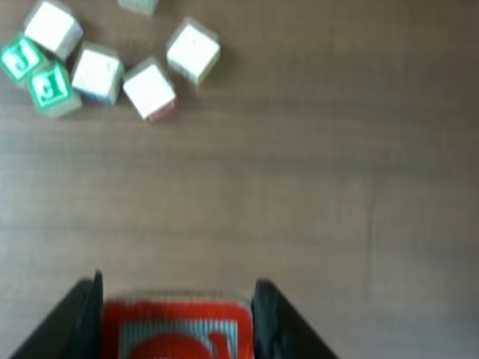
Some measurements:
How wide is the plain-faced block at column 51, row 24, so I know how far to open the claw, in m? Format: JSON

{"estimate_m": 0.042}

Estimate how far from the lens the plain-faced block at column 51, row 24 is. Answer in m. Format: JSON

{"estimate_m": 0.356}

